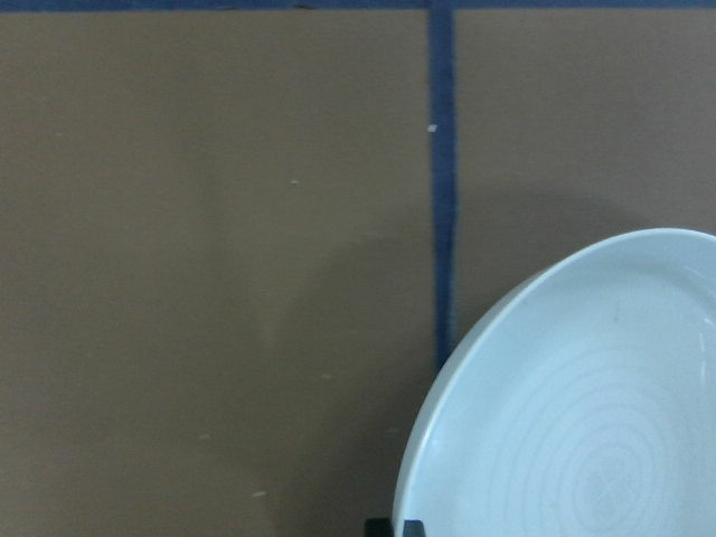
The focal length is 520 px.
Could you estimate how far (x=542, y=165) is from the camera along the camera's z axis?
19.0cm

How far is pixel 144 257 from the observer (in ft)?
0.560

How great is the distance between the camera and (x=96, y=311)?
6.68 inches

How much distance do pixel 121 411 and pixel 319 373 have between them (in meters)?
0.067

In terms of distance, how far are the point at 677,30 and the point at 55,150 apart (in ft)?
0.734

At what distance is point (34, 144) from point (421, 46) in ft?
0.426

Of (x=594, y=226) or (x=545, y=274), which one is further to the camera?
(x=594, y=226)

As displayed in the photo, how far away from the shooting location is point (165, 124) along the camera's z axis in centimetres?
16.8

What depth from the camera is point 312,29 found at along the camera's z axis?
0.173 metres

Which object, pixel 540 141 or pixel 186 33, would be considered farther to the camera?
pixel 540 141

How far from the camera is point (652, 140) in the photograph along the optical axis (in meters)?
0.197

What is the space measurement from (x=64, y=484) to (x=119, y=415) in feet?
0.096

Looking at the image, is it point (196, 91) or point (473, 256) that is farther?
point (473, 256)

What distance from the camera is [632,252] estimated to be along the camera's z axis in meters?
0.181

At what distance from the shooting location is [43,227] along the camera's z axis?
165 millimetres

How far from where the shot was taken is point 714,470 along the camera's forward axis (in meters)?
0.210

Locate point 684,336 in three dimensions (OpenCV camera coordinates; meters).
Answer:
(0.126, 0.025, 0.201)

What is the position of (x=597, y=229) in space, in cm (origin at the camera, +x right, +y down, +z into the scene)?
(9.1, -1.6, 19.7)

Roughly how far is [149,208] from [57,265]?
0.034 metres

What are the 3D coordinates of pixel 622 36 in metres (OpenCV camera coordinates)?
(0.097, -0.087, 0.191)
